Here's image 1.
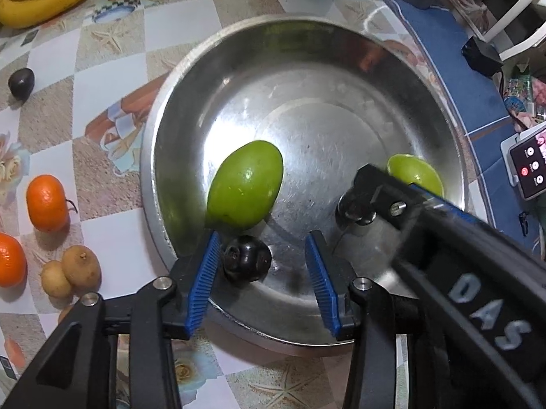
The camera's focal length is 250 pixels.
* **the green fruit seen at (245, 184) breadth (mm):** 35
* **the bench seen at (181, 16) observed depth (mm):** 192
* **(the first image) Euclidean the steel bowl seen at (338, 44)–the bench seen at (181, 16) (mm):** 141
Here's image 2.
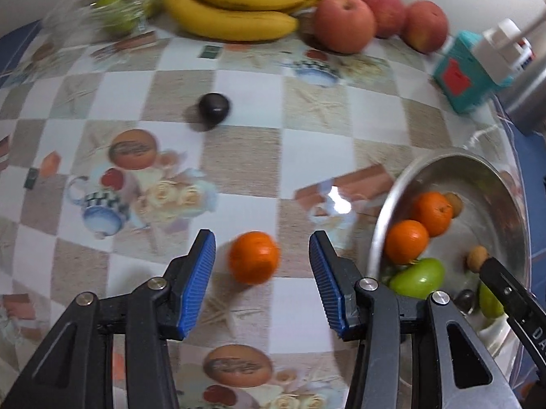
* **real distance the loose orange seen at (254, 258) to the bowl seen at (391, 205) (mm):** 106
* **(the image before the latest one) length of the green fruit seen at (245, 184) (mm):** 51
